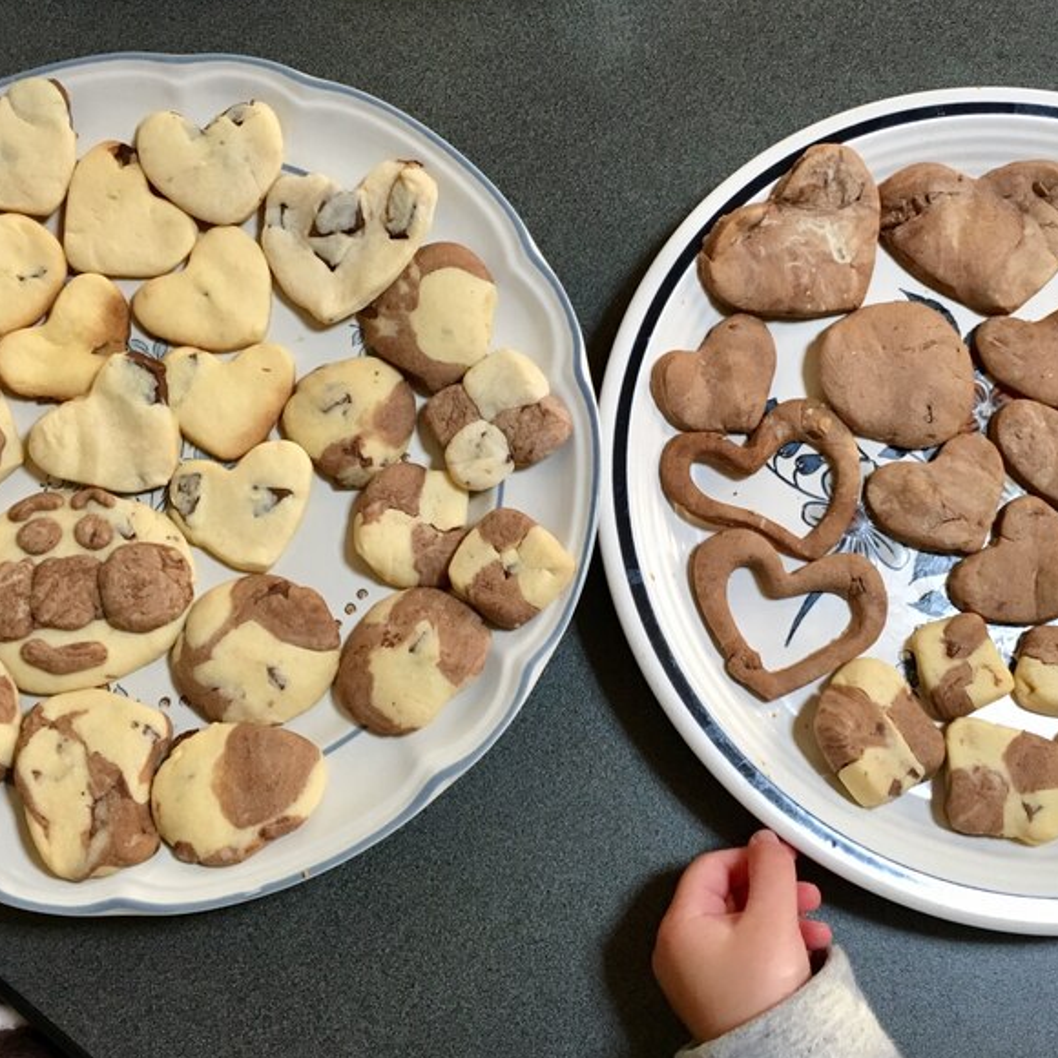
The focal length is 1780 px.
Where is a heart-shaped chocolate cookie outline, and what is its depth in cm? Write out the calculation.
Location: (785, 586)
Edges: (692, 584), (881, 630)
Size in pixels = √((881 - 692)² + (630 - 584)²) = 195 px
Real size ≈ 6.2 cm
Distance from the camera = focal length × real size / size in pixels = 1780 × 6.2 / 195 = 56.6 cm
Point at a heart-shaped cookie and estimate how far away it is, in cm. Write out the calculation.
Location: (757, 456)
Edges: (661, 471), (860, 475)
Size in pixels = √((860 - 661)² + (475 - 471)²) = 199 px
Real size ≈ 6.4 cm
Distance from the camera = focal length × real size / size in pixels = 1780 × 6.4 / 199 = 57.2 cm
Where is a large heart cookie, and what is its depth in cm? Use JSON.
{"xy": [984, 228], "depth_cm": 57.9}
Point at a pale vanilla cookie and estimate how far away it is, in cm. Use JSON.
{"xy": [73, 588], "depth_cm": 54.0}
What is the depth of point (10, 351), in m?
0.55
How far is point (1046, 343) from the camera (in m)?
0.58
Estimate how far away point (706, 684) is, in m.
0.56
